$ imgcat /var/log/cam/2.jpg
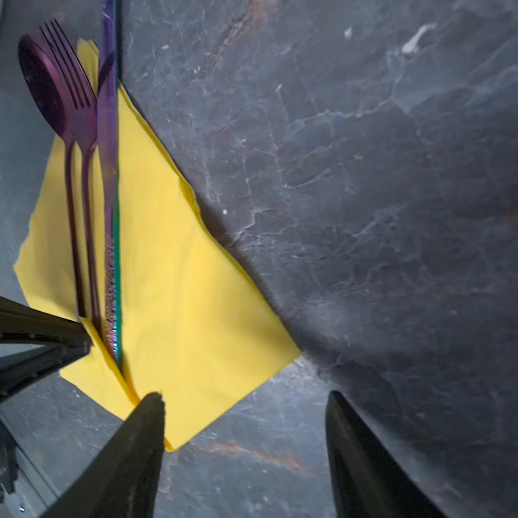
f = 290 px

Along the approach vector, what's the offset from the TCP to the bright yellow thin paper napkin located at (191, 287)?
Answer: I'd say 0.053 m.
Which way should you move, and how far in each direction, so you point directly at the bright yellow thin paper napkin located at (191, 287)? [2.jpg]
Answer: You'd go 0.023 m to the left and 0.011 m up.
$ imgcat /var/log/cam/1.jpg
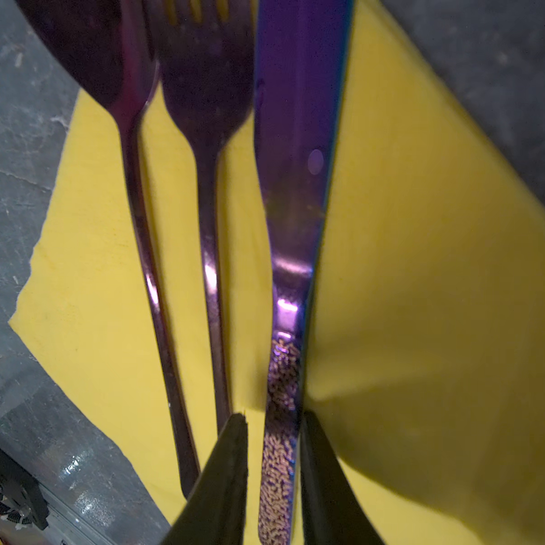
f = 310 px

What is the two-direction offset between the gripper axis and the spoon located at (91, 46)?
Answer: I'd say 0.042 m to the left and 0.097 m up.
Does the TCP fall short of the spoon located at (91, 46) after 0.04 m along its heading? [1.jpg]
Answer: no
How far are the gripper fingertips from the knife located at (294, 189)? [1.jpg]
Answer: It measures 0.071 m.
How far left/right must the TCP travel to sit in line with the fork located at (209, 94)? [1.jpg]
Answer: That's 0.014 m to the left.
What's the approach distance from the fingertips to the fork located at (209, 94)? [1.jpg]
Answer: It's 0.017 m.
